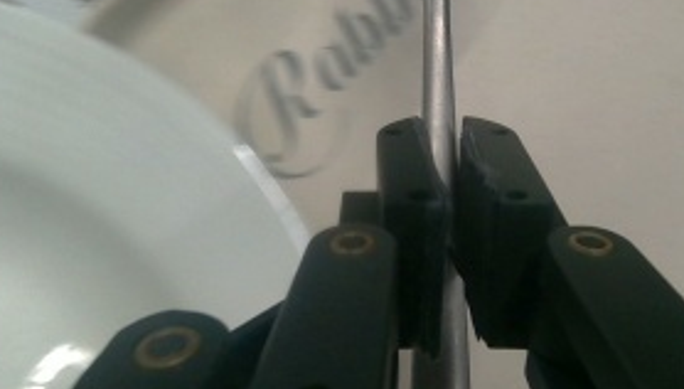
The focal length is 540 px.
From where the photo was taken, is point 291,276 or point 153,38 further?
point 153,38

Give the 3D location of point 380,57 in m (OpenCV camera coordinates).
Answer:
(0.012, -0.040, 0.159)

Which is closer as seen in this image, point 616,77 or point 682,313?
point 682,313

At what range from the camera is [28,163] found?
12.1 centimetres

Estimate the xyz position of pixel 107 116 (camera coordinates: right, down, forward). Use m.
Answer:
(-0.049, -0.016, 0.119)

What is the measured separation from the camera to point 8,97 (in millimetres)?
120

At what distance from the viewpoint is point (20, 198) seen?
12.5 centimetres

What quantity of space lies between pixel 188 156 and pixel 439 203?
0.059 meters

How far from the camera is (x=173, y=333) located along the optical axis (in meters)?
0.067

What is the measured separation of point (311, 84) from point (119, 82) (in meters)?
0.053

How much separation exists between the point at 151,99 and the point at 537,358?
92 mm

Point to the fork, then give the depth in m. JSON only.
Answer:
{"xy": [441, 107], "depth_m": 0.115}

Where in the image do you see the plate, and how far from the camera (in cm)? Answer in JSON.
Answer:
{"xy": [43, 227], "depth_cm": 12.7}

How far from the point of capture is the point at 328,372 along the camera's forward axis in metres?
0.057

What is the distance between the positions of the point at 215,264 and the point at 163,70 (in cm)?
6.6

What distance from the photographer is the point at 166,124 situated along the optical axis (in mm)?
118

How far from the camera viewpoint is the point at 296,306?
0.224 feet

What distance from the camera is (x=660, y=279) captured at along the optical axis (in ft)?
0.219

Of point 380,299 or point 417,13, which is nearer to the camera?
point 380,299
